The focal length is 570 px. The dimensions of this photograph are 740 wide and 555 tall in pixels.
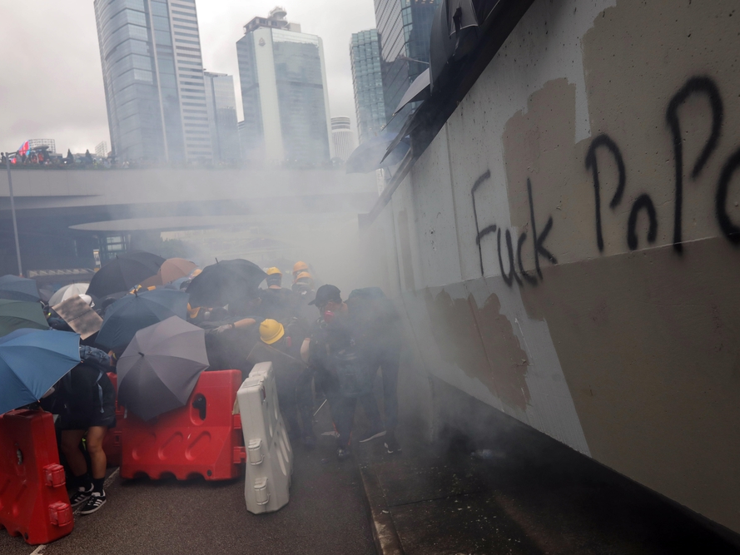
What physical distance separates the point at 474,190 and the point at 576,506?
201 cm

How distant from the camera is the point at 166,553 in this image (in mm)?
3457

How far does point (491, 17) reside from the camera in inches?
98.3

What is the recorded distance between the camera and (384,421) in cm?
562

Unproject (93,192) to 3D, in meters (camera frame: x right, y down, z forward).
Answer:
(-13.67, -4.20, 28.46)

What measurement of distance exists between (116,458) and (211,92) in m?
48.9

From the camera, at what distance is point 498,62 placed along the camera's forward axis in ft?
8.49

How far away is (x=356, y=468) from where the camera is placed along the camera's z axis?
15.5 feet

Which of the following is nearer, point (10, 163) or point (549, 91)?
point (549, 91)

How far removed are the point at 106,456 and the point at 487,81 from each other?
4.52 metres

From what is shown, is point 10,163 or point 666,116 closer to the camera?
point 666,116

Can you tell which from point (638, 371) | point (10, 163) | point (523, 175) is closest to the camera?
point (638, 371)

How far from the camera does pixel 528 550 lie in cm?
297

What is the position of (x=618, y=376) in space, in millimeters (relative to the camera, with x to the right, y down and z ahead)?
(853, 340, 1953)

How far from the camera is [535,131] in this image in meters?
2.24

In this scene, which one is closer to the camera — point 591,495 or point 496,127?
point 496,127

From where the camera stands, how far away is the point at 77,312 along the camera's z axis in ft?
21.8

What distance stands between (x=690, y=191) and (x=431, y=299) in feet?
9.98

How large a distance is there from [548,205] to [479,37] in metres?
0.99

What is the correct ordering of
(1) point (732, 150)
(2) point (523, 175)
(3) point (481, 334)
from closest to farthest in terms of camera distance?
(1) point (732, 150), (2) point (523, 175), (3) point (481, 334)

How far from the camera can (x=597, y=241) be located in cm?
188

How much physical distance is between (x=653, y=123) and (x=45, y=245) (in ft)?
135

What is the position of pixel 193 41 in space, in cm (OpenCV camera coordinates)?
(-1270, -1703, 4135)
